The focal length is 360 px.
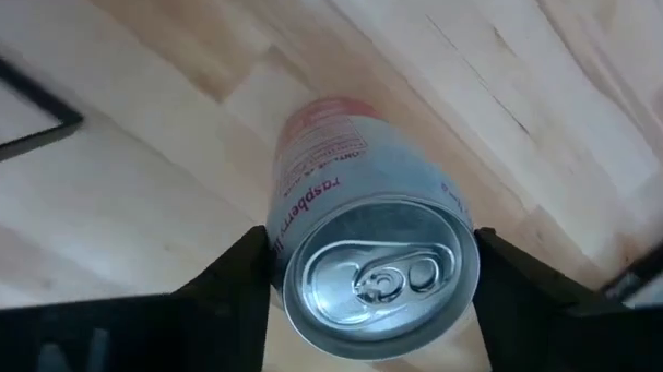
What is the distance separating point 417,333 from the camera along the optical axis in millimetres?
102

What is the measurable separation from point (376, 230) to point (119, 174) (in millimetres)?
177

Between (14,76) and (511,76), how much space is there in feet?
0.862

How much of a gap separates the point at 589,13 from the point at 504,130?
0.238ft

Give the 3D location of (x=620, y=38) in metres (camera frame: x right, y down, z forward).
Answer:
(0.159, -0.081, 0.189)

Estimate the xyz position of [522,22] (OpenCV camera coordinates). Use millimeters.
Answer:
(101, -87, 184)

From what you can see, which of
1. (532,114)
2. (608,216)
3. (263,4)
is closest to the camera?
(263,4)

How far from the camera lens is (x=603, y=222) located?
22.9 centimetres

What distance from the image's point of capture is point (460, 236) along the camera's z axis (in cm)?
9.2

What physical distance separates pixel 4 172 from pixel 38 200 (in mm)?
21

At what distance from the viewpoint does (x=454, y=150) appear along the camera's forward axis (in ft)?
0.686

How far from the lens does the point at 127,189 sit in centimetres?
20.9

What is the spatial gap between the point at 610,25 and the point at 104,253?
0.323 meters

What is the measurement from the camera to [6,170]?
0.202 meters

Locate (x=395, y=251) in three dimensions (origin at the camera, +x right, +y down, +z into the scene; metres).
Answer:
(0.017, 0.017, 0.093)

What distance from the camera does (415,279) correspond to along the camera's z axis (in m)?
0.097

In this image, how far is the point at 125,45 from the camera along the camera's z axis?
0.180 metres

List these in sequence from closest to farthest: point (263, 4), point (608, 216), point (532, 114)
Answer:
point (263, 4) → point (532, 114) → point (608, 216)

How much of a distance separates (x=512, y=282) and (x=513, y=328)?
11 mm

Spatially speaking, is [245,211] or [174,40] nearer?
[174,40]

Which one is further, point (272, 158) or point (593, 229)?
point (593, 229)

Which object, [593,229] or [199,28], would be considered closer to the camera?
[199,28]

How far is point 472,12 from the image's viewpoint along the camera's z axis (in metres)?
0.181
